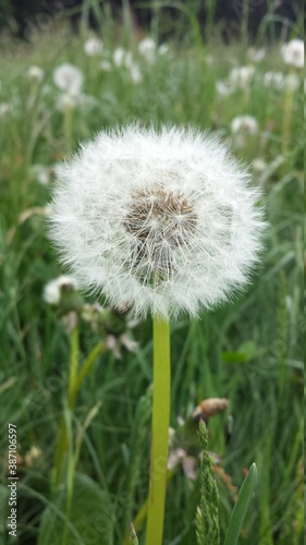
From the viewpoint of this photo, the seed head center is 24 centimetres away.
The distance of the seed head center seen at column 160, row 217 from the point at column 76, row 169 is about 3 centimetres.
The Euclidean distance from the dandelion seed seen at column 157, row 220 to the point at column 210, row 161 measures 3 centimetres.
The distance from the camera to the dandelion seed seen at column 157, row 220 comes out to 24 centimetres.
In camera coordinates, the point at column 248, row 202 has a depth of 25 centimetres.
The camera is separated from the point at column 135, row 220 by 24 centimetres.
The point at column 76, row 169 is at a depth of 25 centimetres.
